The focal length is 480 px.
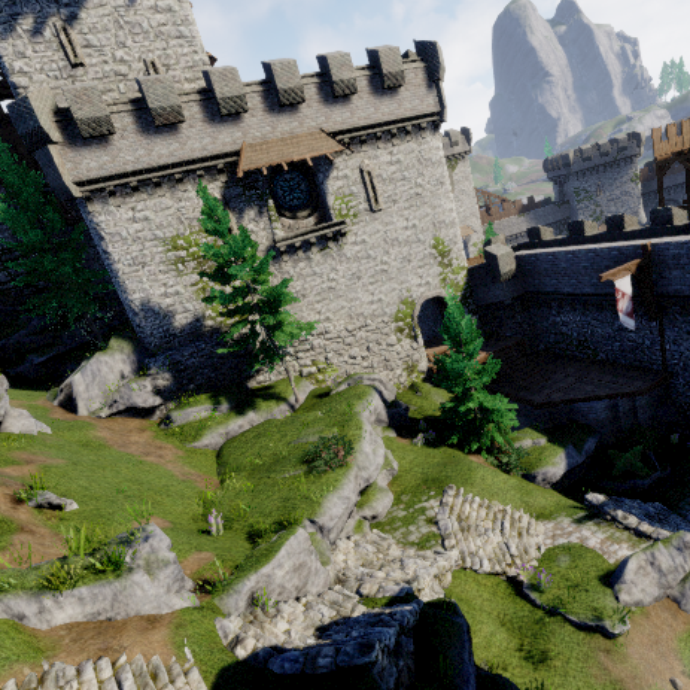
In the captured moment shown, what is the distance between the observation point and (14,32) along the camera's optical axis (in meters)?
26.3

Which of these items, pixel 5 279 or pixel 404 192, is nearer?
pixel 404 192

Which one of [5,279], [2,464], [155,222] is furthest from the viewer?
[5,279]

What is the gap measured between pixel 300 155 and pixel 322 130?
220 centimetres

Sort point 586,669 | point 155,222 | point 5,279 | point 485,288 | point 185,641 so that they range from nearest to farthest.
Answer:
point 185,641 < point 586,669 < point 155,222 < point 485,288 < point 5,279

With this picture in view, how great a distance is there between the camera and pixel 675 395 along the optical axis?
24014 millimetres

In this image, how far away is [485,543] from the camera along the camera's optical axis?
15941mm

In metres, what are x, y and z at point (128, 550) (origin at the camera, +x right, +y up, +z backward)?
(-4.65, -4.50, -10.59)

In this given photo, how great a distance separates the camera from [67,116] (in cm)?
2225

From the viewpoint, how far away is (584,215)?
233ft

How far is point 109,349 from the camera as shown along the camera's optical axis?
2466 cm

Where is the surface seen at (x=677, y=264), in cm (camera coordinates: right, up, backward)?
(1578, 381, -2144)

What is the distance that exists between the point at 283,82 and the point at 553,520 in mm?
23737

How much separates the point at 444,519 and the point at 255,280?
13716mm

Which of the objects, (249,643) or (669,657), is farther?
(669,657)

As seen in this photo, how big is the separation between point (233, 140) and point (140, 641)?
72.5ft

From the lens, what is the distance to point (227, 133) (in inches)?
970

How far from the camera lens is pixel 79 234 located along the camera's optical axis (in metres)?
30.1

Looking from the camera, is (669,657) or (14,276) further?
(14,276)

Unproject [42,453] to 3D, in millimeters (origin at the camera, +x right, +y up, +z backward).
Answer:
(-10101, -3743, -17006)

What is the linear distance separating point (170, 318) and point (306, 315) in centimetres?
694

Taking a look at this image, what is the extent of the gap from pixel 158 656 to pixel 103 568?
87.3 inches

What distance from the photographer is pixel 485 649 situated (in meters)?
12.5
